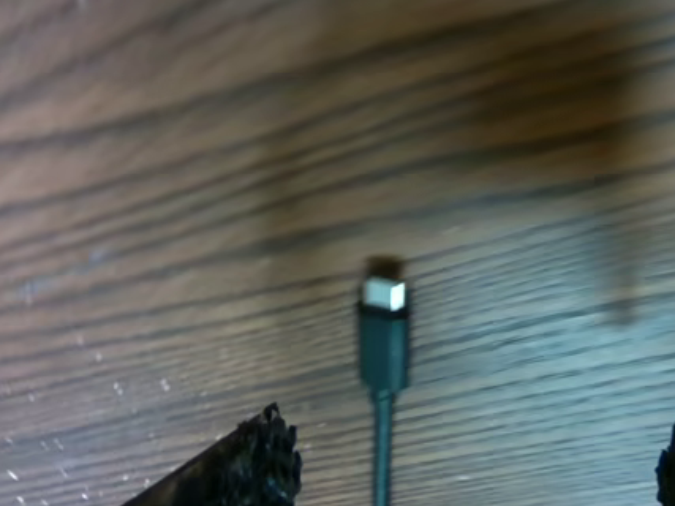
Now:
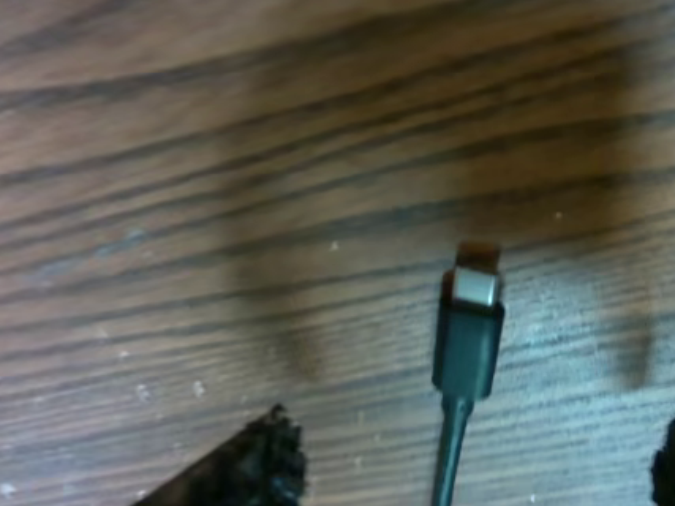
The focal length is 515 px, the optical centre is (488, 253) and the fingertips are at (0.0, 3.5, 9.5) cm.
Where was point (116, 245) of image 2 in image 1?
[84, 265]
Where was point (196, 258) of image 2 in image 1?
[155, 273]
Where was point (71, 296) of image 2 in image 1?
[51, 309]
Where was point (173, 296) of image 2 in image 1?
[137, 307]
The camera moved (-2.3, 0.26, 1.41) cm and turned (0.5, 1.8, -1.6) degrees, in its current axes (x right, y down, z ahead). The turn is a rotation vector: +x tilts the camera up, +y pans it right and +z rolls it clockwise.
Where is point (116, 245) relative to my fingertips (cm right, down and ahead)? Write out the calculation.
In image 1: (84, 265)
Lens distortion: small
With the camera's turn undone = (84, 265) rotated by (-0.5, -1.8, 1.6) degrees = (57, 258)
Shift in x = 57 - 116 = -59 px
Pixels from centre = 57 - 488 = -431 px
Depth = (focal length * move right - pixels from centre * move ahead) / shift = (515 * (-2.3) - (-431) * 1.41) / (-59) = (-1184.5 - (-607.71)) / (-59) = -576.79 / (-59) = 9.8 cm
Right of the camera = (x - centre x) * depth / focal length = (116 - 488) * 9.8 / 515 = -7.1 cm
Down from the camera = (y - centre y) * depth / focal length = (245 - 253) * 9.8 / 515 = -0.2 cm
Offset = (right, down, depth) - fingertips = (-7.1, -0.2, 9.8) - (0.0, 3.5, 9.5) = (-7.1, -3.7, 0.3) cm
Between the fingers? no
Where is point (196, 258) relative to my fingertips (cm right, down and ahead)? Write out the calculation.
In image 1: (155, 273)
Lens distortion: small
With the camera's turn undone = (155, 273) rotated by (-0.5, -1.8, 1.6) degrees = (131, 268)
Shift in x = 131 - 196 = -65 px
Pixels from centre = 131 - 488 = -357 px
Depth = (focal length * move right - pixels from centre * move ahead) / shift = (515 * (-2.3) - (-357) * 1.41) / (-65) = (-1184.5 - (-503.37)) / (-65) = -681.13 / (-65) = 10.5 cm
Right of the camera = (x - centre x) * depth / focal length = (196 - 488) * 10.5 / 515 = -6.0 cm
Down from the camera = (y - centre y) * depth / focal length = (258 - 253) * 10.5 / 515 = 0.1 cm
Offset = (right, down, depth) - fingertips = (-6.0, 0.1, 10.5) - (0.0, 3.5, 9.5) = (-6.0, -3.4, 1.0) cm
Between the fingers? no
